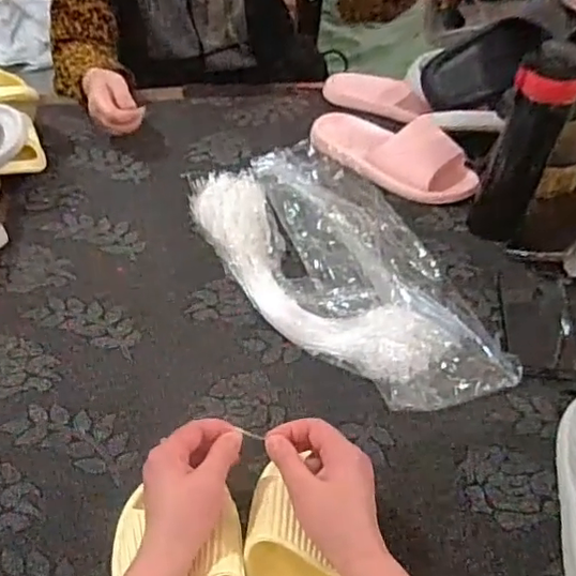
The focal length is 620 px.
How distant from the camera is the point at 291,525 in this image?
473 millimetres

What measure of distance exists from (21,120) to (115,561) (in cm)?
61.9

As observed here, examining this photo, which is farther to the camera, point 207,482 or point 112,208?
point 112,208

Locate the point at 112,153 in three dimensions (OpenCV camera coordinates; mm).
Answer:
(-270, -194, 981)

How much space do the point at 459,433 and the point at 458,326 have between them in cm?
14.8

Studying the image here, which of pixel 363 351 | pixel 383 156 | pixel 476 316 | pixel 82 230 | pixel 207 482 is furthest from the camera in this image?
pixel 383 156

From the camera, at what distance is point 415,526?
21.97 inches

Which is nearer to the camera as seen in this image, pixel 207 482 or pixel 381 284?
pixel 207 482

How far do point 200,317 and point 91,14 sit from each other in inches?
26.53

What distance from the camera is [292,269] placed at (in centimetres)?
81.8

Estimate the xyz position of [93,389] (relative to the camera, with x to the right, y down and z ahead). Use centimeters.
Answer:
(-21.1, 10.8, 64.3)

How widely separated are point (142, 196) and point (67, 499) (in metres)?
0.497

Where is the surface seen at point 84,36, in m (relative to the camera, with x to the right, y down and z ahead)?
(-0.357, -0.414, 1.148)

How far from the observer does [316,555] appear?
1.500 feet

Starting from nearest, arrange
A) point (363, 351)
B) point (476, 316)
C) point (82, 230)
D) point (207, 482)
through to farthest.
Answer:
1. point (207, 482)
2. point (363, 351)
3. point (476, 316)
4. point (82, 230)

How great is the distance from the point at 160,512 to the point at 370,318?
0.340 meters

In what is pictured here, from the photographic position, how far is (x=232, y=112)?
1101 millimetres

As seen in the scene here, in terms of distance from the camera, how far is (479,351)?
71.9 centimetres

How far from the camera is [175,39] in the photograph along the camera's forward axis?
47.95 inches

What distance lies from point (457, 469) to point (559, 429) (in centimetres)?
11.3

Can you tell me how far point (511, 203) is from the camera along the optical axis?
0.864 metres

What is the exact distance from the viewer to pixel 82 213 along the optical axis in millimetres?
878

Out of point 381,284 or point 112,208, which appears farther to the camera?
point 112,208
